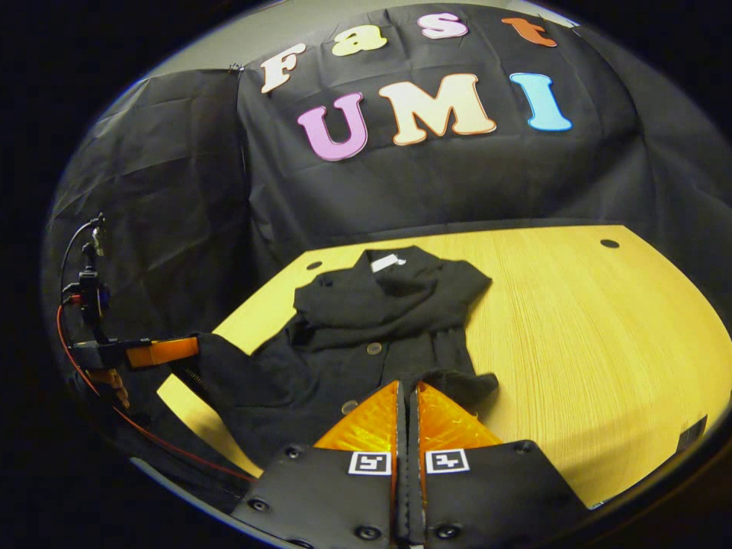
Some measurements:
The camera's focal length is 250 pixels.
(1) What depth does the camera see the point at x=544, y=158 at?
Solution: Approximately 61.1 centimeters.
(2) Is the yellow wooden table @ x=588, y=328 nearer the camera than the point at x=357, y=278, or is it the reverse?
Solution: The yellow wooden table @ x=588, y=328.
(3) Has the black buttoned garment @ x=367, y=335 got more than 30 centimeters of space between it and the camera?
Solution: Yes.
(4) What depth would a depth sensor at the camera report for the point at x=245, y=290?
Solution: Approximately 107.5 centimeters.
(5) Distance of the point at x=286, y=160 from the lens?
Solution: Approximately 98.6 centimeters.
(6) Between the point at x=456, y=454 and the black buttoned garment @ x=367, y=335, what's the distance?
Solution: Approximately 29.8 centimeters.
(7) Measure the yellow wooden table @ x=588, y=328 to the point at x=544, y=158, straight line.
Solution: Approximately 71.7 centimeters.
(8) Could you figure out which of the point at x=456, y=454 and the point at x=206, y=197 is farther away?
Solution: The point at x=206, y=197.
